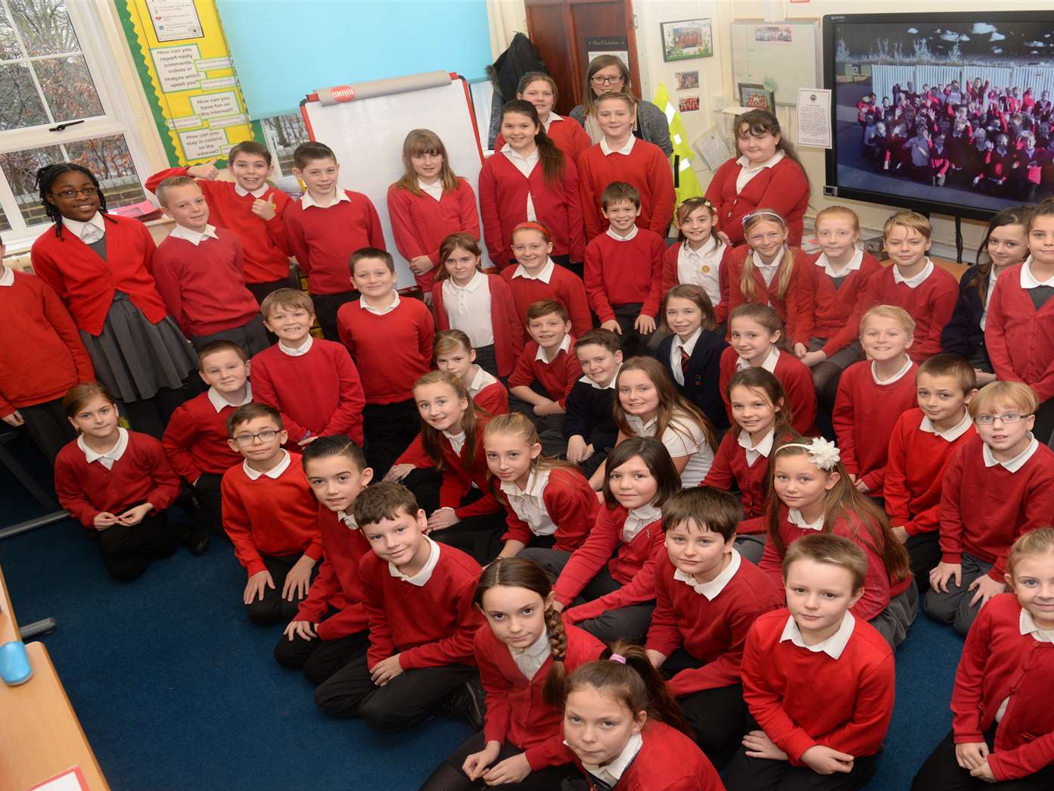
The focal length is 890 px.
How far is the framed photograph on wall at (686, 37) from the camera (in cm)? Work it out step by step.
Opposite edges: (661, 42), (712, 38)
Physical size: about 30.5 cm
Size in pixels = sqrt((712 - 661)^2 + (42 - 38)^2) = 51 px
Distance = focal length * physical size / size in pixels = 890 * 30.5 / 51 = 532.3 cm
